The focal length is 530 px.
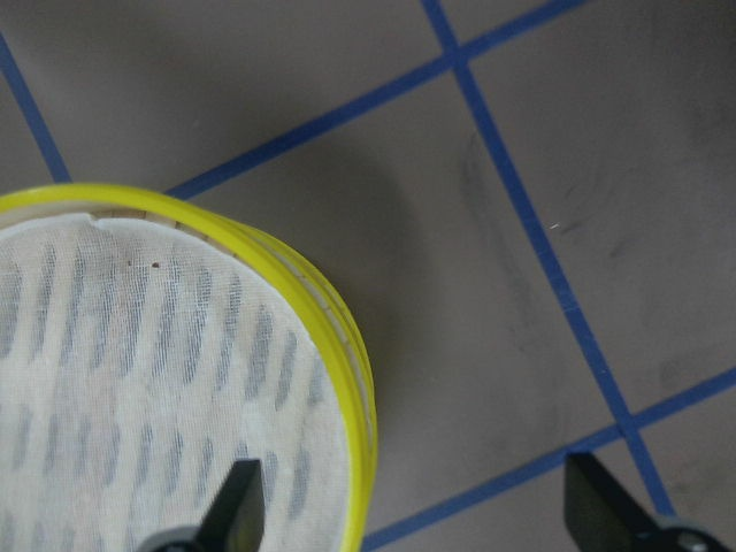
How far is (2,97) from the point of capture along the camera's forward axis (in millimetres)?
319

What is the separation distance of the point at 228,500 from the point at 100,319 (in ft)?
0.465

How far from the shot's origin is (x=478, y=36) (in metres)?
0.312

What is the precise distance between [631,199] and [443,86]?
129 millimetres

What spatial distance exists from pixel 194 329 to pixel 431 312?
140mm

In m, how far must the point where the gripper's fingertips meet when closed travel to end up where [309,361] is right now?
0.080

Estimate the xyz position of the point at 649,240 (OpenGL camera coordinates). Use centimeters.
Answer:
(16.1, 1.8, -31.1)

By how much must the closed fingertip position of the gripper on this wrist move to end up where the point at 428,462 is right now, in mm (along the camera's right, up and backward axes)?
(21, -53, -156)

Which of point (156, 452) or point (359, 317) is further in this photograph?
point (359, 317)

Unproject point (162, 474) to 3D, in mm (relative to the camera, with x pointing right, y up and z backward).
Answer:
(-94, -90, -235)

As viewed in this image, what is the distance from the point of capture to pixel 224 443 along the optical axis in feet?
0.766

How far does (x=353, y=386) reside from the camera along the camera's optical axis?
197mm

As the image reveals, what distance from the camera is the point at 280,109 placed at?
0.315 meters

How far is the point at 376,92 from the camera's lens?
1.029 ft

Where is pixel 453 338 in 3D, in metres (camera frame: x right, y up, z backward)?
(0.047, -0.039, -0.315)

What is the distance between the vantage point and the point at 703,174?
31.0 cm

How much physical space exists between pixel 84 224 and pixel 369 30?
194mm

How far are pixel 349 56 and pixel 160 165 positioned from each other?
0.425ft

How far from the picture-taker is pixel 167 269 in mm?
227

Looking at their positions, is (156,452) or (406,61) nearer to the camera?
(156,452)

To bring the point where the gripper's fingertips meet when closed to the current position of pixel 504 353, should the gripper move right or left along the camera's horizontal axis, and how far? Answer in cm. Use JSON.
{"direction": "right", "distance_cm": 6.6}

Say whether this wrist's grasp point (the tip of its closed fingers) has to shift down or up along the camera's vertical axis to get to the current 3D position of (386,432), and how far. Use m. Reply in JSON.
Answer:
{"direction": "down", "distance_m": 0.036}

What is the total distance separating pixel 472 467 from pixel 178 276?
20.2 centimetres

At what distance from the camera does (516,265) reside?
0.313 metres

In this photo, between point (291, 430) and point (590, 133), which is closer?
point (291, 430)
